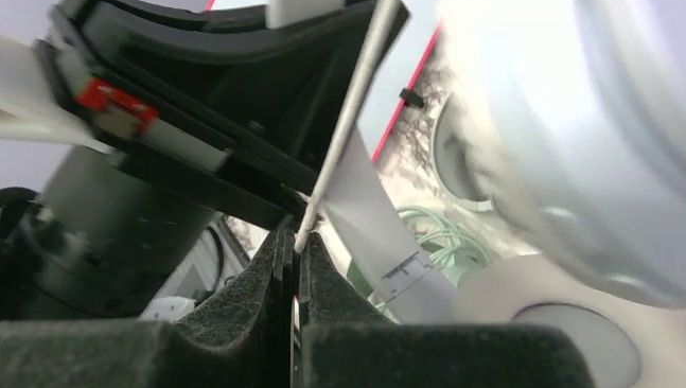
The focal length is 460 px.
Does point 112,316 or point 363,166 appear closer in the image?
point 112,316

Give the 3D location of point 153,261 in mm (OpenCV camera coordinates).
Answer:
(-67, 24, 158)

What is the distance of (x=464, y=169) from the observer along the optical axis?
21.04 inches

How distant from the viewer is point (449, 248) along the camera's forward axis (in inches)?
19.42

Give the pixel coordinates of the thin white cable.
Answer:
[362,93]

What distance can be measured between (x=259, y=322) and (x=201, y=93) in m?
0.086

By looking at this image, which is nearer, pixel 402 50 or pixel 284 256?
pixel 284 256

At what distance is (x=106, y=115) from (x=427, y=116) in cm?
54.0

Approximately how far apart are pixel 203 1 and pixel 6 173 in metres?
0.412

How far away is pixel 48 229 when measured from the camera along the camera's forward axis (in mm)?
150

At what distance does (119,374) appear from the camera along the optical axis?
0.031 meters

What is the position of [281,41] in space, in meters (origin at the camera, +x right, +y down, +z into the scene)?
(-0.021, -0.052, 0.154)

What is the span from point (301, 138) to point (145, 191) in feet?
0.189

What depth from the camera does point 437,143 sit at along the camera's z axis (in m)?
0.541

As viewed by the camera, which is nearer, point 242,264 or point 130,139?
point 130,139

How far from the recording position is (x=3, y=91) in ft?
0.323

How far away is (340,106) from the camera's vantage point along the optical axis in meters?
0.182

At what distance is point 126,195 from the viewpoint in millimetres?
145
